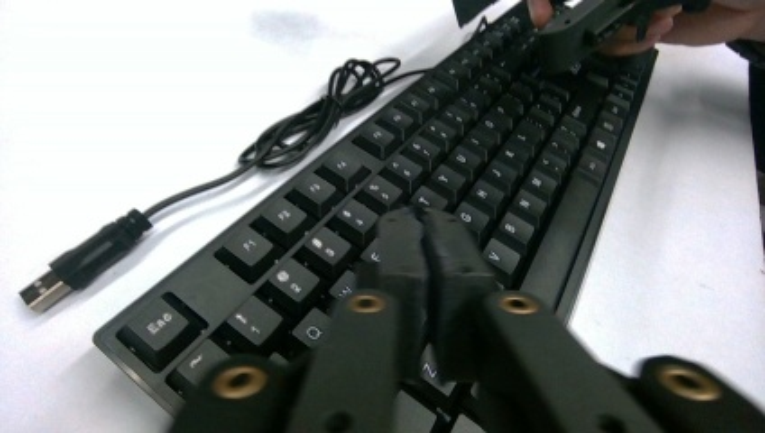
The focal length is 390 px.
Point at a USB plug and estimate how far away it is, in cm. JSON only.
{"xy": [85, 260], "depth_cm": 14.3}
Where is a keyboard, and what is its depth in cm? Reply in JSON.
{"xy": [493, 147], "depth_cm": 20.9}
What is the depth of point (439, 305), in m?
0.07
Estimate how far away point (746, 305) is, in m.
0.19
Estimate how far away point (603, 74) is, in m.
0.29
